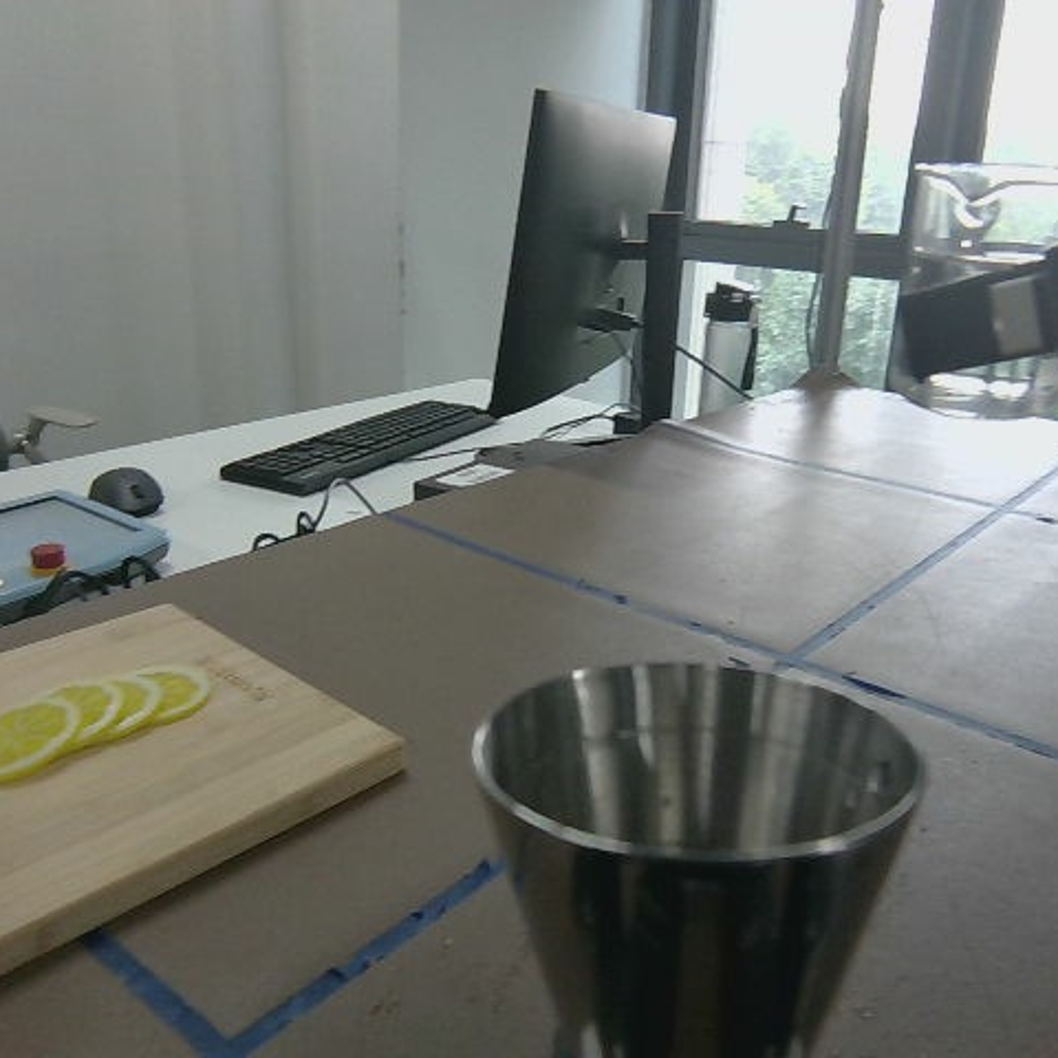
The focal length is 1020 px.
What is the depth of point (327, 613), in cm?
69.0
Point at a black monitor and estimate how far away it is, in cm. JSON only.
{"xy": [598, 159], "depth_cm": 111.3}
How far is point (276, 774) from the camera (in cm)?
48.3
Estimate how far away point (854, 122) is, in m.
1.310
